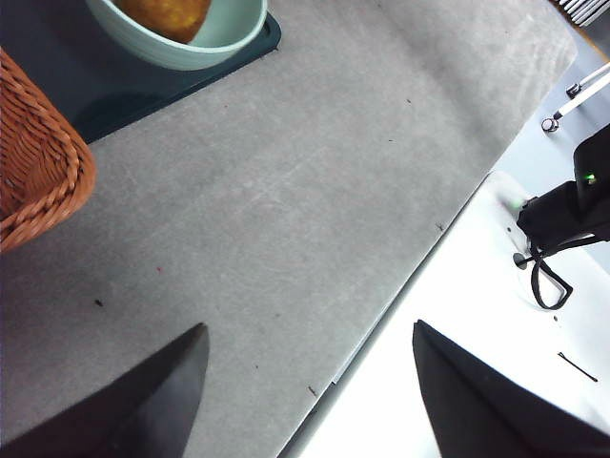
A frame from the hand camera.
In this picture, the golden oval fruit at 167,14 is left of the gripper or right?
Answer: left
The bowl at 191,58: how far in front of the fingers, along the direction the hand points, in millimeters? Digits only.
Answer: 206
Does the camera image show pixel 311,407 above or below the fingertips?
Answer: Below
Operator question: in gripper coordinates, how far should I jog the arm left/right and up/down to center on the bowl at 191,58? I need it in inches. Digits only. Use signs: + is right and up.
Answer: (-3.2, 3.0)
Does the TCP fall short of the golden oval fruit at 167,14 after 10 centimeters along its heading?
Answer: Yes
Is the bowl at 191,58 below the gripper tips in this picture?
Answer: No
